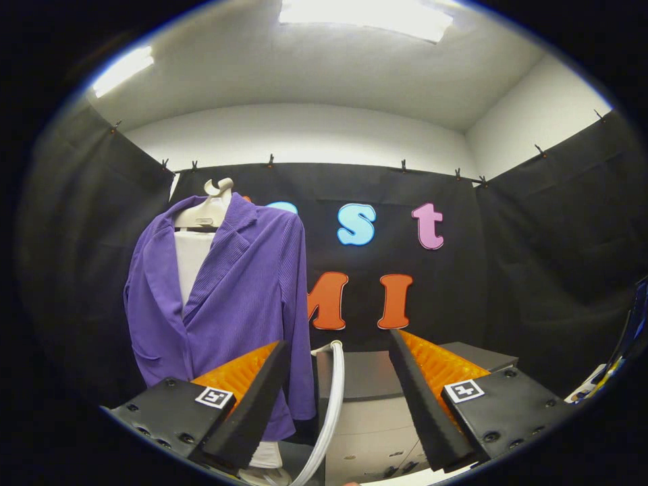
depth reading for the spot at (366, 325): 98.9 centimetres.
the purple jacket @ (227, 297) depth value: 37.1 centimetres.
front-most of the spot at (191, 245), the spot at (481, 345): The spot at (191, 245).
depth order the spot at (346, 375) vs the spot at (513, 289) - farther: The spot at (513, 289).
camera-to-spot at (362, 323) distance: 99.1 centimetres.
